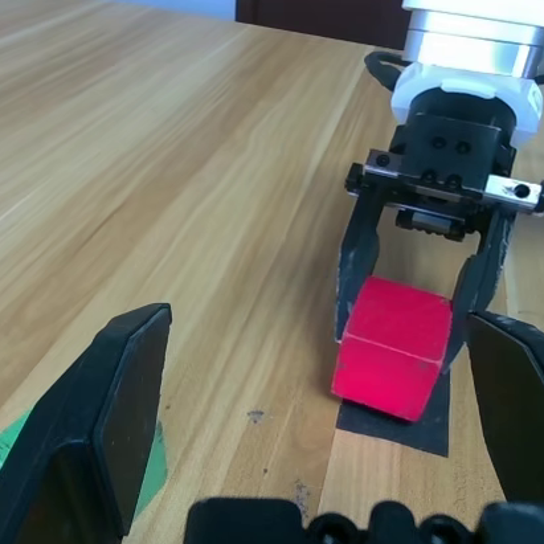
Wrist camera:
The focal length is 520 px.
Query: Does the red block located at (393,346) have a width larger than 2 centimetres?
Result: Yep
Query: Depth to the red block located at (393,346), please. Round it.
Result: 21 centimetres
